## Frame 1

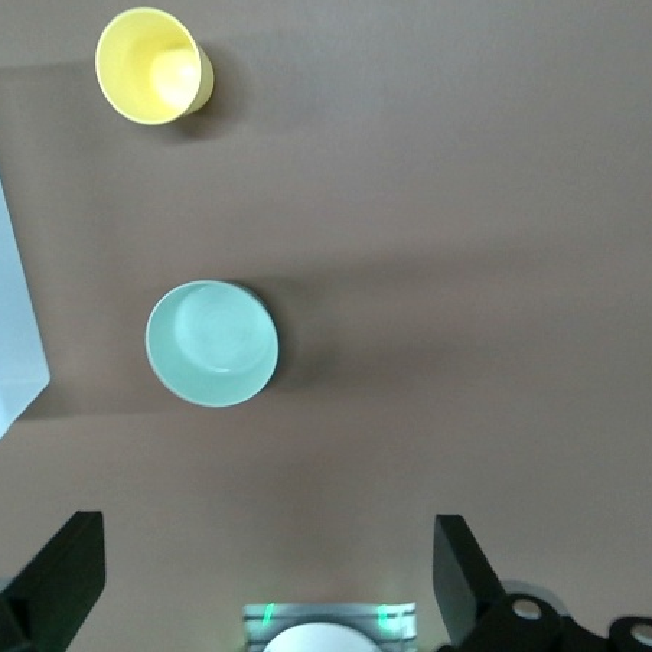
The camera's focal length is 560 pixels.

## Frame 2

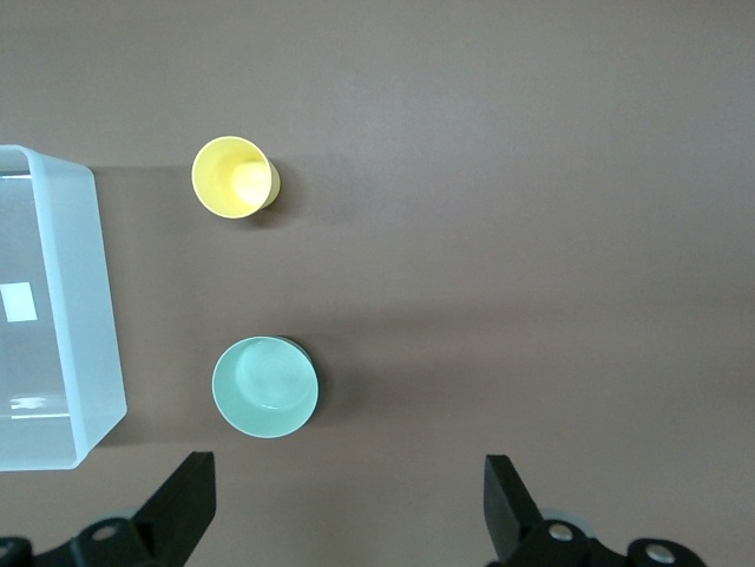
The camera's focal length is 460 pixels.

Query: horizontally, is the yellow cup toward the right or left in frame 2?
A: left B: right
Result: A
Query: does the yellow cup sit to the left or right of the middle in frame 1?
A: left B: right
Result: A
